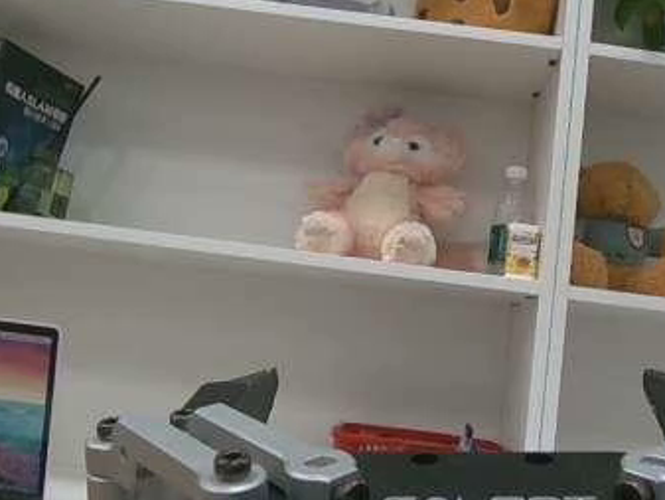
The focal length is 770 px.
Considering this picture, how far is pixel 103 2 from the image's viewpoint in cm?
113.8

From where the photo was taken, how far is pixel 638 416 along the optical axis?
46.92 inches

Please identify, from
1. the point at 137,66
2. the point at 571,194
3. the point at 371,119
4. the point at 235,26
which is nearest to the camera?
the point at 571,194

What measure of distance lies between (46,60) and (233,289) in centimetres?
50.7

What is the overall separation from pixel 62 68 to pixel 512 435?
0.94 meters

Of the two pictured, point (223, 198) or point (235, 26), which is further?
point (223, 198)

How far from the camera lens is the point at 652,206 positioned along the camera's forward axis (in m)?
1.16

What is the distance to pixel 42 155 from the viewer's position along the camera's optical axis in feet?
3.93

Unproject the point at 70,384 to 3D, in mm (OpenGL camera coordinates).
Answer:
(-400, -205, -1258)

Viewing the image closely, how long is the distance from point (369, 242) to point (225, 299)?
0.28m

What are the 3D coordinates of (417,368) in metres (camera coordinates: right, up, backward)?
(0.136, -0.186, -1.226)

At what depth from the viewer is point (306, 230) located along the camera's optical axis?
1068mm

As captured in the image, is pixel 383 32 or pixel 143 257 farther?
pixel 143 257

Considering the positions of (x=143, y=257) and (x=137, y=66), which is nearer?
(x=143, y=257)

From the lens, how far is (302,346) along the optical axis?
1243 mm

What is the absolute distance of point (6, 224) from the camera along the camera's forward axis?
1.07 metres

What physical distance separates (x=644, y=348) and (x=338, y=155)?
1.933ft

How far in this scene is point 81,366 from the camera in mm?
1265

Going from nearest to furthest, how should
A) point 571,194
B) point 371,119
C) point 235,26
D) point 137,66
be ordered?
point 571,194 < point 235,26 < point 371,119 < point 137,66

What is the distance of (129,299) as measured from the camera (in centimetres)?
127.3

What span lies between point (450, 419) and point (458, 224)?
1.018 ft

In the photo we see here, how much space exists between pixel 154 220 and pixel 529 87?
64.0 cm

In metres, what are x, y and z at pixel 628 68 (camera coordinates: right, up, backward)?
(0.422, 0.259, -1.051)
